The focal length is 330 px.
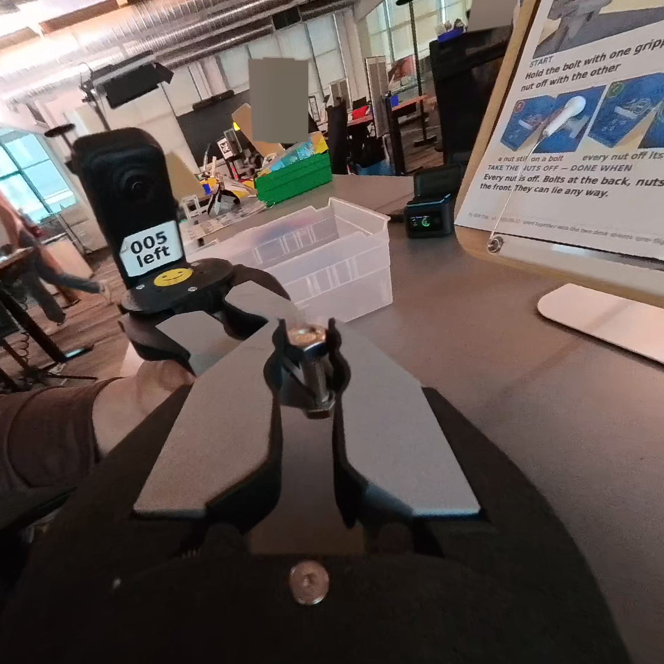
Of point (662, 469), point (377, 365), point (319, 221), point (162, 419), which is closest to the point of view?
point (162, 419)

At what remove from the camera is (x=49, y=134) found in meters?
4.150

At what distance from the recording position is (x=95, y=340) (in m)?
2.939

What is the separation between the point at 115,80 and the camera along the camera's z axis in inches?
52.78

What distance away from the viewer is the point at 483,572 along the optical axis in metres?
0.054

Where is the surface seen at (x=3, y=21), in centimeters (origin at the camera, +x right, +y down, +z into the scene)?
(-317.9, -298.3, 318.2)

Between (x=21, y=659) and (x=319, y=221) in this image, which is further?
(x=319, y=221)

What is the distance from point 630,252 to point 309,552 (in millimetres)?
250

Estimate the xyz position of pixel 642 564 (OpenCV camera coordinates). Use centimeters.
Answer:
(14.1, 10.7, 15.8)

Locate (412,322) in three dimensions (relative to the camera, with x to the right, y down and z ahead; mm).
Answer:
(85, -8, 373)

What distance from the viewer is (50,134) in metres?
4.146

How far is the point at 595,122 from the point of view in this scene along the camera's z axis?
0.741ft

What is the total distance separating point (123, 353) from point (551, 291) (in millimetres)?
2864

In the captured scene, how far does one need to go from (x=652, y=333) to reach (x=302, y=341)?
0.284 m

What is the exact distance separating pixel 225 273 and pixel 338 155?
2.317 metres

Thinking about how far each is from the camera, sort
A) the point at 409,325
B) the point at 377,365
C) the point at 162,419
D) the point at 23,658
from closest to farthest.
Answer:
1. the point at 23,658
2. the point at 162,419
3. the point at 377,365
4. the point at 409,325

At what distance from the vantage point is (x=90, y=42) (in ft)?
14.381

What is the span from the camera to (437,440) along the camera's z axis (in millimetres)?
79

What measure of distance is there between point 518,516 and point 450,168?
1.843ft

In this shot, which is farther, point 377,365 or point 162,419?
point 377,365

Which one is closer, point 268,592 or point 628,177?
point 268,592

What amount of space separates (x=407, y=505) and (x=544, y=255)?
0.719 feet

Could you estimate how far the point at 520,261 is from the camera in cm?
24.3
